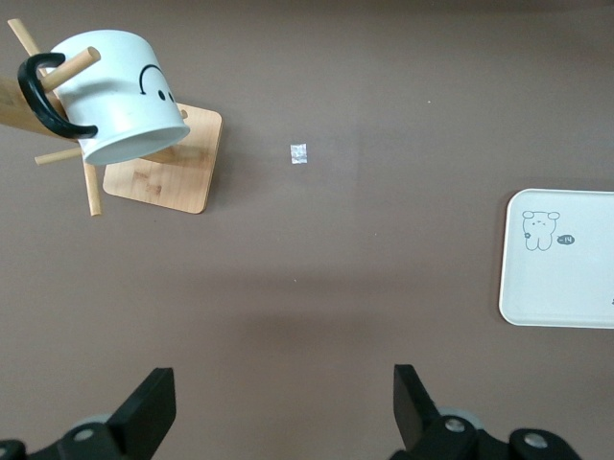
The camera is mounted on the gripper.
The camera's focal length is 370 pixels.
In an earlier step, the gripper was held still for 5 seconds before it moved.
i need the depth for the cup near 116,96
29.1 cm.

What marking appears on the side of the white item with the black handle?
A simple cartoon face

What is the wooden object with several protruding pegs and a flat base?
It is a wooden mug rack.

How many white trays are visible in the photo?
One tray

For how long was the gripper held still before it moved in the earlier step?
The gripper was held still for 5 seconds.

